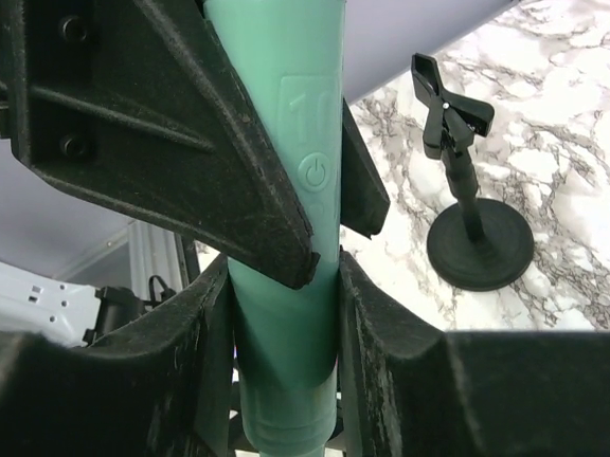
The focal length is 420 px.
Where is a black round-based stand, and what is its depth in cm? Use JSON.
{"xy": [486, 263], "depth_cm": 42.9}
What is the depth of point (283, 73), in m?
0.095
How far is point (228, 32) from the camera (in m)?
0.095
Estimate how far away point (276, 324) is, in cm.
11.7
